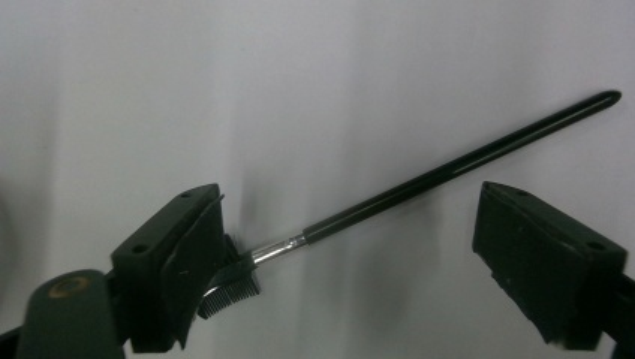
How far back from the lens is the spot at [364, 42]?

about 0.114 metres

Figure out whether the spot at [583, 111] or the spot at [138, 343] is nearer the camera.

the spot at [138, 343]

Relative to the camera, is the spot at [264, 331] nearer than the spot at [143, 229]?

no

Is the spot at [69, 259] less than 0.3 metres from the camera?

yes

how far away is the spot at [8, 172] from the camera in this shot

about 0.120 metres

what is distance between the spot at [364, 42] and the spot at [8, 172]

about 0.140 metres

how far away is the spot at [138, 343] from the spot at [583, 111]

about 0.144 metres

